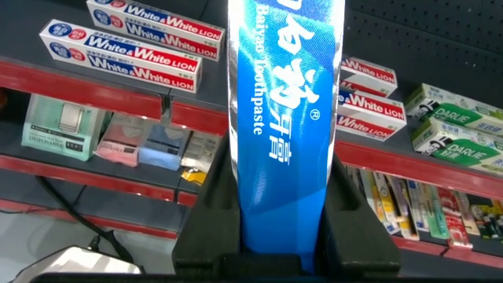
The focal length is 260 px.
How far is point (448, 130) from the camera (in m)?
0.396
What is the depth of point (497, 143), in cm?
40.6
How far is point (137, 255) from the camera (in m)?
1.079
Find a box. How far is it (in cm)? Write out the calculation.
Pixel: (86, 47)
Edges: (40, 35), (200, 77)
Size in the image = √((200 − 40)² + (77 − 35)²) = 165 px
Physical size ≈ 21.9 cm
Depth = focal length × physical size / size in the image = 260 × 21.9 / 165 = 34.5 cm
